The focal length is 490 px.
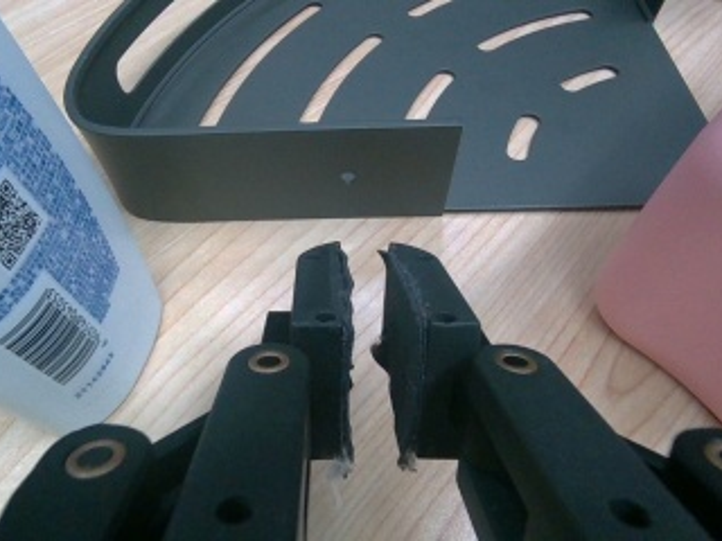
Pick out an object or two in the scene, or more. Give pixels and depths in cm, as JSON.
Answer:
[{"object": "dark slotted corner shelf", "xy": [292, 170], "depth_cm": 15.1}]

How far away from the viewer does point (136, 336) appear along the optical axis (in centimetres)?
13.3

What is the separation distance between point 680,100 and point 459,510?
17.7 cm

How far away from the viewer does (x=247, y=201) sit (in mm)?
162

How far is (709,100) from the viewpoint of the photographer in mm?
201

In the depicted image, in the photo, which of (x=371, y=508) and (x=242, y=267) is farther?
(x=242, y=267)

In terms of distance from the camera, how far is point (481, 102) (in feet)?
0.658

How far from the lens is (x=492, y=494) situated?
2.64 inches

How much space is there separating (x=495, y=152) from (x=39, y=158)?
14.9 centimetres

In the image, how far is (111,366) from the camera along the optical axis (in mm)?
124

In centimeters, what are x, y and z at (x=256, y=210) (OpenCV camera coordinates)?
(-3.6, -2.1, 16.6)

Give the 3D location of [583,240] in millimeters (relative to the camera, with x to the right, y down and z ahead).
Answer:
(72, -10, 166)

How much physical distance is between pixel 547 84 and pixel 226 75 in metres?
0.135

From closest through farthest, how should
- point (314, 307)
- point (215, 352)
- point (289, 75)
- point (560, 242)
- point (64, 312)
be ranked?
1. point (314, 307)
2. point (64, 312)
3. point (215, 352)
4. point (560, 242)
5. point (289, 75)

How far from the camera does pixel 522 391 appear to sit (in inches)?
2.65

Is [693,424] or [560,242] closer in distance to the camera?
[693,424]

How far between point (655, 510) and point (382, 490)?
0.085 meters

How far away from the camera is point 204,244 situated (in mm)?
166
